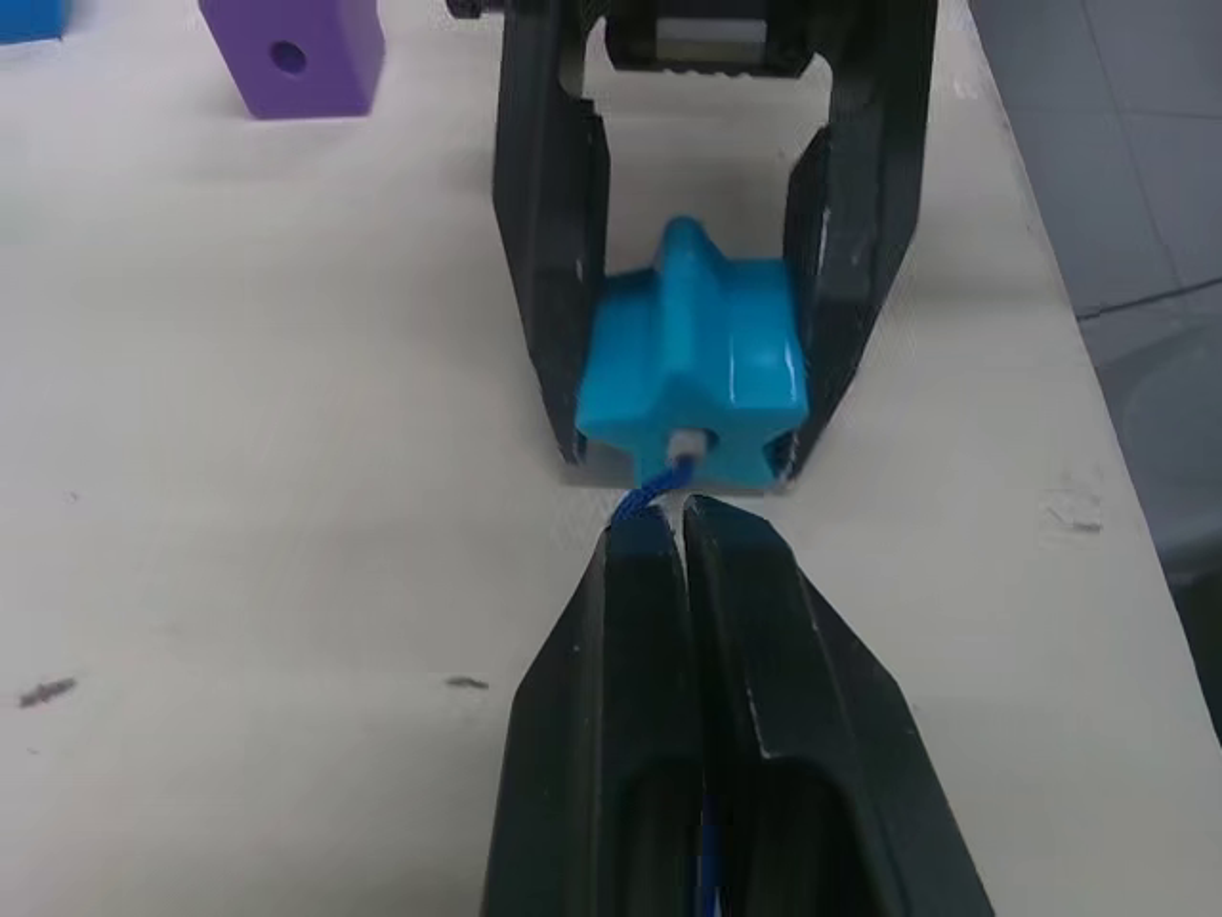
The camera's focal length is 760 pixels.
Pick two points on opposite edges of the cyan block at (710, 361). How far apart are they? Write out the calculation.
Physical span: about 3.2 cm
Edges: (592, 336), (808, 383)
Span in pixels = sqrt((808 - 592)^2 + (383 - 336)^2) = 221 px
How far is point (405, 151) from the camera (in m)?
0.172
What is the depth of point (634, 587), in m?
0.071
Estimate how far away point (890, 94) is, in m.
0.104
